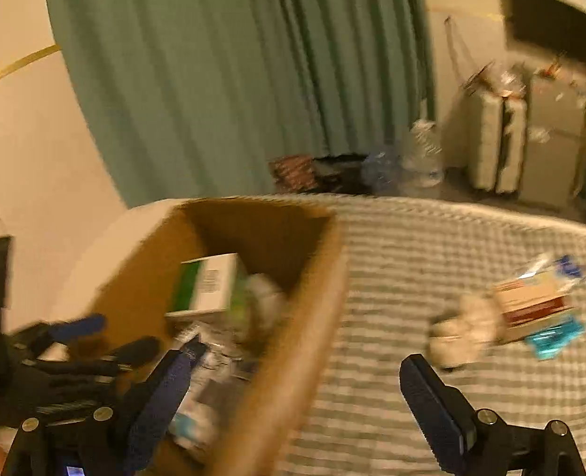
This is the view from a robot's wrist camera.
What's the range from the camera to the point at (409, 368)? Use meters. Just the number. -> 0.093
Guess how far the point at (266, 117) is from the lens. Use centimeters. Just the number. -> 156.5
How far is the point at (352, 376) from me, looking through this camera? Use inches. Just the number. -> 11.2
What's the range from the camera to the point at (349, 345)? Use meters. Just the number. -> 0.318
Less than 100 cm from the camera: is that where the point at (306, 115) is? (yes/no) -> no
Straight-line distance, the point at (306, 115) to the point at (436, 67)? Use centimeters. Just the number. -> 96.4
